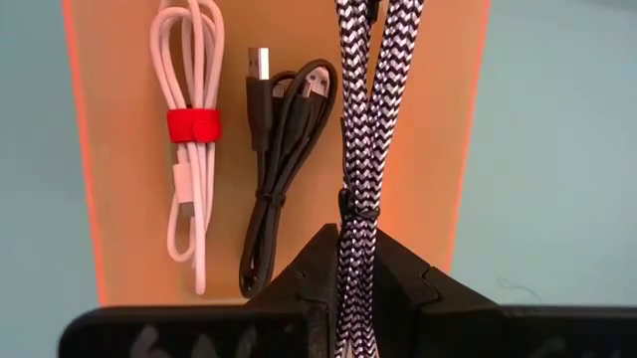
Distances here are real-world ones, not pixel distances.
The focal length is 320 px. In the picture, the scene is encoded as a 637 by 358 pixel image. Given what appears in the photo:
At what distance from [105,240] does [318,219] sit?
0.114m

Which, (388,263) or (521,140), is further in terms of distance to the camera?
(521,140)

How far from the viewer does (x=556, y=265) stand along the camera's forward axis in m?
0.234

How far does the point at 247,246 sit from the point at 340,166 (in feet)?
0.219

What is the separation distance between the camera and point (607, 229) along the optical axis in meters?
0.235

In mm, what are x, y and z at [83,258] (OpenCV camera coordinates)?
(-125, 40, 167)

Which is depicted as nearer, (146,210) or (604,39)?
(146,210)

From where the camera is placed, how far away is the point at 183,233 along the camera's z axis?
0.554 feet

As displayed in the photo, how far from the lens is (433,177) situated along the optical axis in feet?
0.647

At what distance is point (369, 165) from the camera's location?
83mm

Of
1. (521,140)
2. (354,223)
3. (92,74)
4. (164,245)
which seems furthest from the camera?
(521,140)

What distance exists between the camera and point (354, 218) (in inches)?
3.41

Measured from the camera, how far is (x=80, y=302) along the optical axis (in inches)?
6.78

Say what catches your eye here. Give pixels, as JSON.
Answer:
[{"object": "silver-grey braided cable", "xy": [373, 119]}, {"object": "black cable", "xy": [284, 169]}, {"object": "white cable", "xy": [190, 149]}]

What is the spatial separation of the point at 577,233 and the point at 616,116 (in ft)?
0.274

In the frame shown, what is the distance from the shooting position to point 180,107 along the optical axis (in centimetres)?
14.4

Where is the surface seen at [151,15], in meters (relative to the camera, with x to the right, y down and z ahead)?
(-0.078, -0.077, 0.146)
